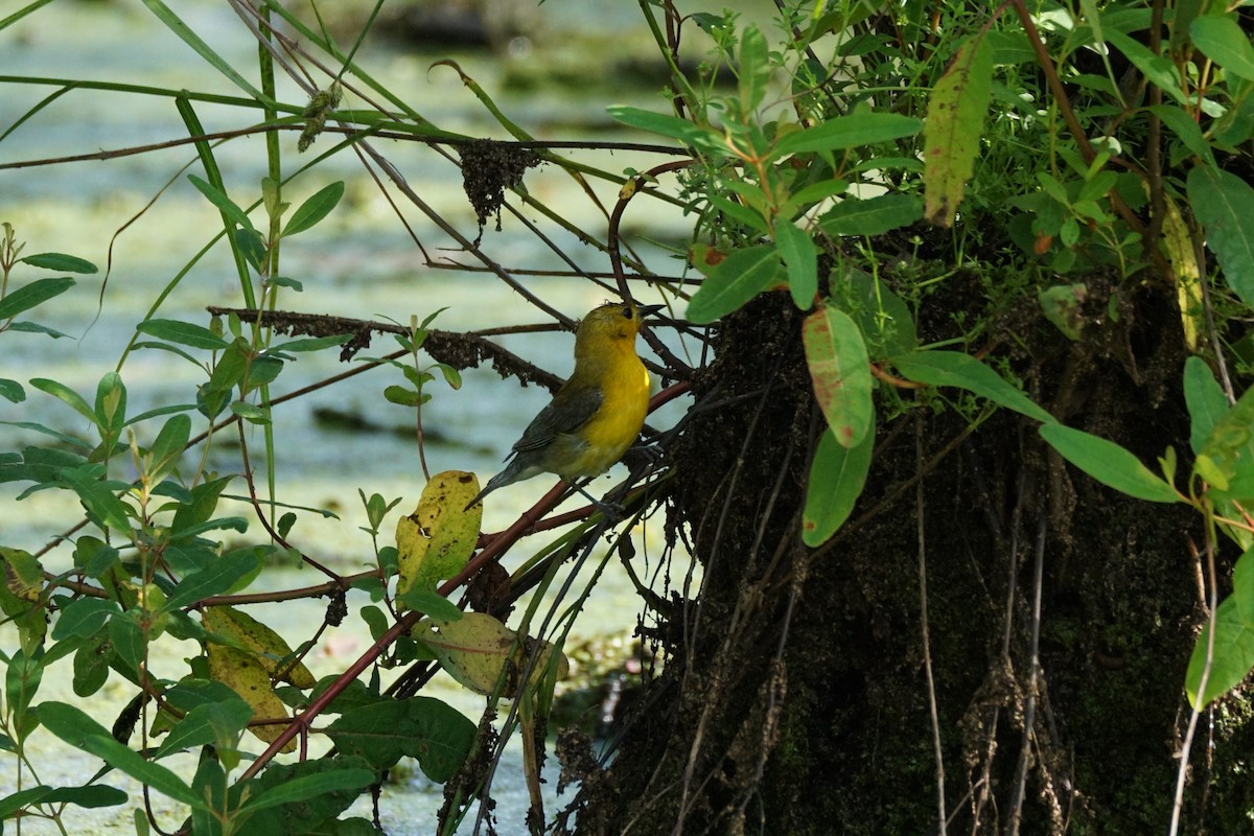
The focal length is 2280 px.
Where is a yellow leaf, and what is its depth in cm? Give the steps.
Pixel: (484, 652)
Endpoints: (410, 632), (565, 674)
Span in pixels = sqrt((565 - 410)^2 + (674 - 632)^2) = 161 px
True span ≈ 7.1 cm
Depth = focal length * true span / span in pixels = 2280 * 7.1 / 161 = 100.5 cm
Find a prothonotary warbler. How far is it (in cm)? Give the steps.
Pixel: (587, 405)
Endpoints: (471, 505), (652, 305)
Span in pixels = sqrt((652 - 471)^2 + (505 - 305)^2) = 270 px
True span ≈ 15.5 cm
Depth = focal length * true span / span in pixels = 2280 * 15.5 / 270 = 130.9 cm
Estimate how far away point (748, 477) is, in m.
0.964
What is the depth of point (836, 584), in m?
0.945
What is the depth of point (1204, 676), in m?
0.830
